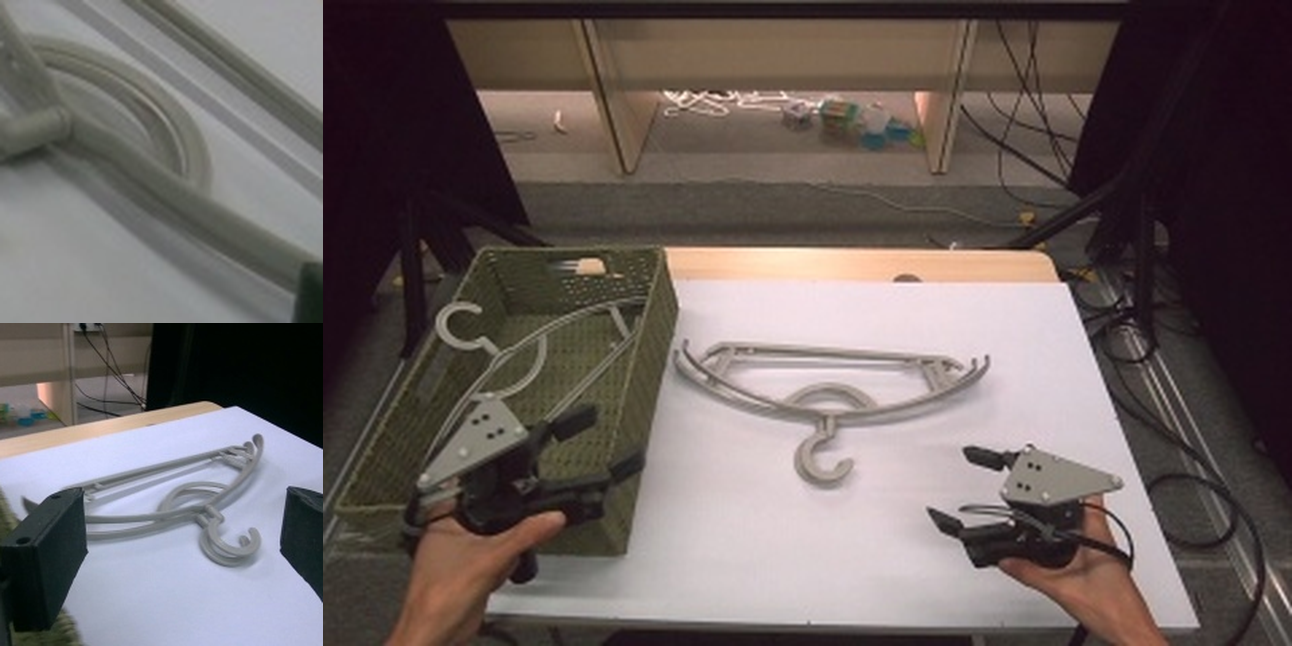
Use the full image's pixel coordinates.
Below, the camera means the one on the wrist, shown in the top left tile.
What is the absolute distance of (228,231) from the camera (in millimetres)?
258

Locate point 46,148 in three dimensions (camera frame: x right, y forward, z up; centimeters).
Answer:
(-4.8, 29.2, 0.6)

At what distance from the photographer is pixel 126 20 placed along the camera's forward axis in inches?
15.82

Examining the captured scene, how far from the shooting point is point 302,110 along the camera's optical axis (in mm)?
344

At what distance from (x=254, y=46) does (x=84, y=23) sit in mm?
94

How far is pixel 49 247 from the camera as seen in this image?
0.249m

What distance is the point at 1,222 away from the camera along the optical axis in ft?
0.825

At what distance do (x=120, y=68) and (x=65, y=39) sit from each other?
0.176 feet

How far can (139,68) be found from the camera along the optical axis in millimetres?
365

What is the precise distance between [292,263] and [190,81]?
5.49 inches

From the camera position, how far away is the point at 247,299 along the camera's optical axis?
26.0 centimetres

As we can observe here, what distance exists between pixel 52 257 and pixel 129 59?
0.501ft

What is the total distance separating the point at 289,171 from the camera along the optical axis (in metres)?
0.331

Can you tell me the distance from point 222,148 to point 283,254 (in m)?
0.085

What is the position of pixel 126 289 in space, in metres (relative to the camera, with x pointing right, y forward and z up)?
(-0.012, 0.245, -0.044)

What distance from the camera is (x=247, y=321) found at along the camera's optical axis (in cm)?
25.1

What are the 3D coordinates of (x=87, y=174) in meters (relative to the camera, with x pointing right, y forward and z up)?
(-0.030, 0.287, -0.005)
